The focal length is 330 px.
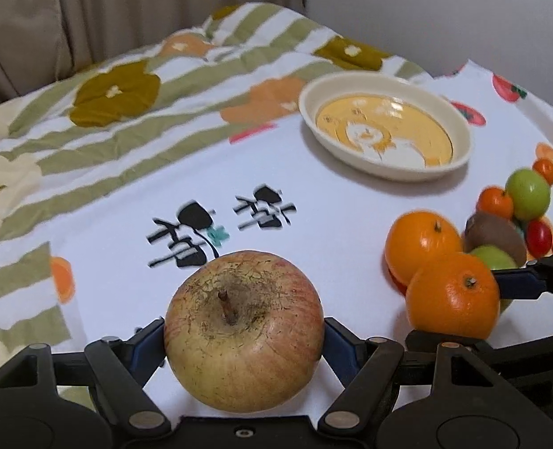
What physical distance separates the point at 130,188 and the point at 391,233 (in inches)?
9.99

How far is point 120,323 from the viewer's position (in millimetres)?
218

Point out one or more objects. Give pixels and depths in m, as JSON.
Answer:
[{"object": "yellow-red apple", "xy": [244, 330], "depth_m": 0.114}]

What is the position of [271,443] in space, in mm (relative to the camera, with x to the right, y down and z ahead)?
(0, 41, 53)

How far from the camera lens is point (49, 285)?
45.3cm

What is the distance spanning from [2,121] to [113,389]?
1.15m

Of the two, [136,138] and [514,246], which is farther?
[136,138]

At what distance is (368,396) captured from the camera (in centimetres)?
6.9

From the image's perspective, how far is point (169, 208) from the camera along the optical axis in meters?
0.29

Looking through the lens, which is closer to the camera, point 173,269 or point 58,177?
point 173,269

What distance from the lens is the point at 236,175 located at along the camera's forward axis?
0.32 m

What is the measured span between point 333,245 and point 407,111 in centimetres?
23.9

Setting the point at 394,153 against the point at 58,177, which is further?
the point at 58,177

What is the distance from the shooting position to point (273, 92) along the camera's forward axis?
0.76 meters

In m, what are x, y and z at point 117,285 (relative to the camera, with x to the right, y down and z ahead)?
(-0.126, 0.047, 0.239)

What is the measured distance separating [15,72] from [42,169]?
567mm

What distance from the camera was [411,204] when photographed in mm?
294

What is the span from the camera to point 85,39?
898 mm
